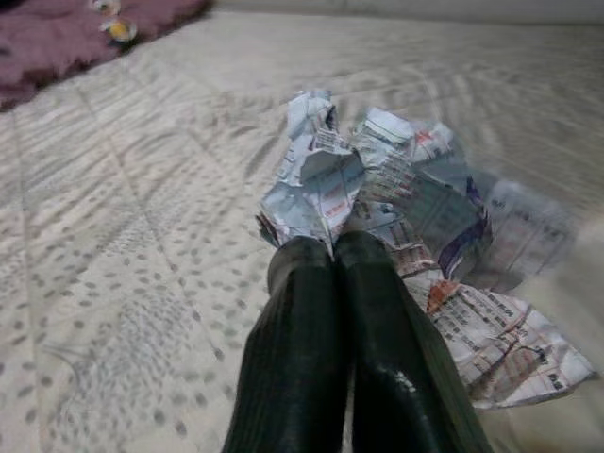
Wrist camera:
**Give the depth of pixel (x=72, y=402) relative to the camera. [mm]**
I'd estimate 217mm.

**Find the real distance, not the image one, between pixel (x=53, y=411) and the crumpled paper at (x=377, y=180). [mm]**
Looks like 220mm.

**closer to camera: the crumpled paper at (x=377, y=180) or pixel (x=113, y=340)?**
It's the crumpled paper at (x=377, y=180).

